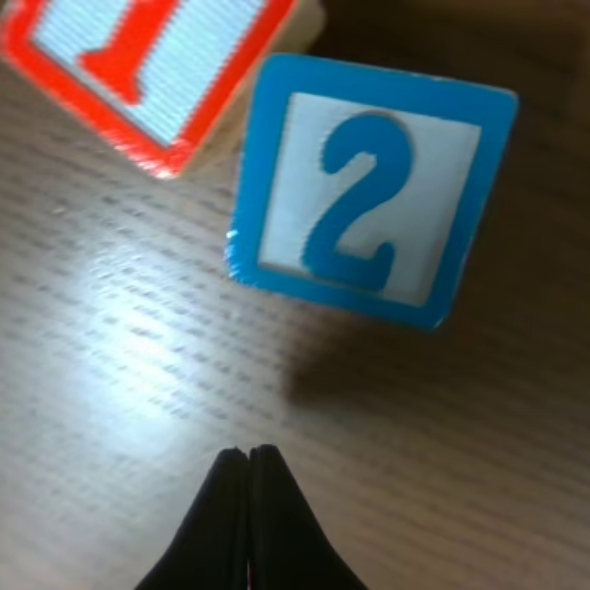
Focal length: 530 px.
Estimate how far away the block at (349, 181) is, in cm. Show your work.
Real span ≈ 3.0 cm
Edge pixels: (243, 155), (480, 213)
Apparent span = √((480 - 243)² + (213 - 155)²) = 244 px
Distance = focal length · real span / apparent span = 530 · 3.0 / 244 = 6.5 cm
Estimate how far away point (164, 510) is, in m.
0.127
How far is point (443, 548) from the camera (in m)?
0.115
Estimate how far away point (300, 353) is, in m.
0.106
